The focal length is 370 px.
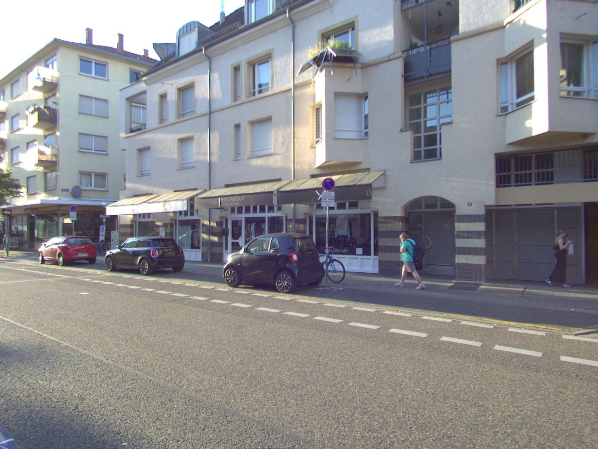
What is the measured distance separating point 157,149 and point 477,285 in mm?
17349

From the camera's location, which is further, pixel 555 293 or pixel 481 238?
pixel 481 238

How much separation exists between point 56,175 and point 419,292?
96.9 ft

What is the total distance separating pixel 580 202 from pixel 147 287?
1265 centimetres

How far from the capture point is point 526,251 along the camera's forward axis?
12272 mm

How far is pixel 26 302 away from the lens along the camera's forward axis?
7600 millimetres

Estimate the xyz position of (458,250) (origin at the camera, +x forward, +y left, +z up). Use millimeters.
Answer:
(13312, -5478, -868)

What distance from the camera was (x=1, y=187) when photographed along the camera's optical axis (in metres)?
25.5

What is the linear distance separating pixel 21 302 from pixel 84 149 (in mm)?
25956

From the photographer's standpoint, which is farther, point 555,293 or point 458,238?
point 458,238

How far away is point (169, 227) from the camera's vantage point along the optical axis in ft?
65.8

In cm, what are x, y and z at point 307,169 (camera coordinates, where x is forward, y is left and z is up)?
(1508, -31, 214)

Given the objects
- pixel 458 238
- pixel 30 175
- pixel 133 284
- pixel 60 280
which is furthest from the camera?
pixel 30 175

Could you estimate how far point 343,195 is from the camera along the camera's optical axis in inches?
466

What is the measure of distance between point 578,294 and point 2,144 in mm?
45050

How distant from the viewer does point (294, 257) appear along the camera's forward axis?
32.2 feet

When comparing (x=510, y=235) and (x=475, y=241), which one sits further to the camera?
(x=510, y=235)

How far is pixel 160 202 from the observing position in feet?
68.4

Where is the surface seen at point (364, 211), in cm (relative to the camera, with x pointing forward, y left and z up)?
(1393, -238, 48)

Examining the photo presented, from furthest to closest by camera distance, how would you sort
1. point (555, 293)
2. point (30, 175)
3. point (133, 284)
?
point (30, 175) → point (133, 284) → point (555, 293)

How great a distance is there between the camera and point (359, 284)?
11425 mm

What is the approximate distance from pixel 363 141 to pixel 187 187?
9903 millimetres

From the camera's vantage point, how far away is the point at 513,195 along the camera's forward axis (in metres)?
11.3
